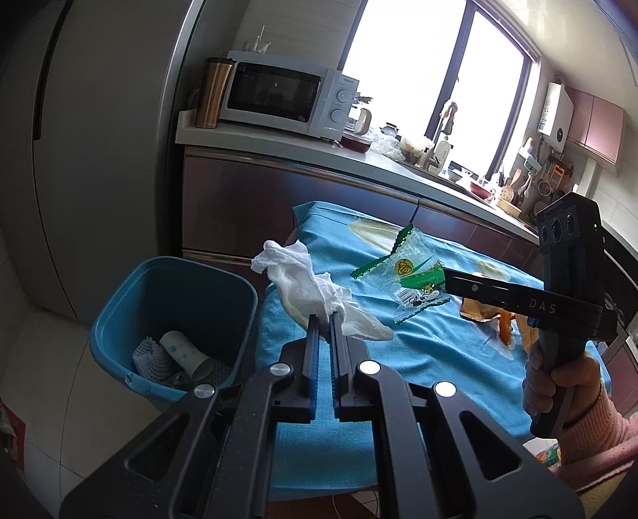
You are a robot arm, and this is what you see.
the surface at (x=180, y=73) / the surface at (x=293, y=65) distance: 35.3cm
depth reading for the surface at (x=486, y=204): 113.8cm
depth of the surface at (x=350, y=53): 95.0cm
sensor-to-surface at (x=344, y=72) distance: 101.2cm
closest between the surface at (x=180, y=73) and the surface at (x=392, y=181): The surface at (x=180, y=73)
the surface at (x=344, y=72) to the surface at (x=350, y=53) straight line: 12.0cm
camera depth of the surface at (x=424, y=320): 28.8cm
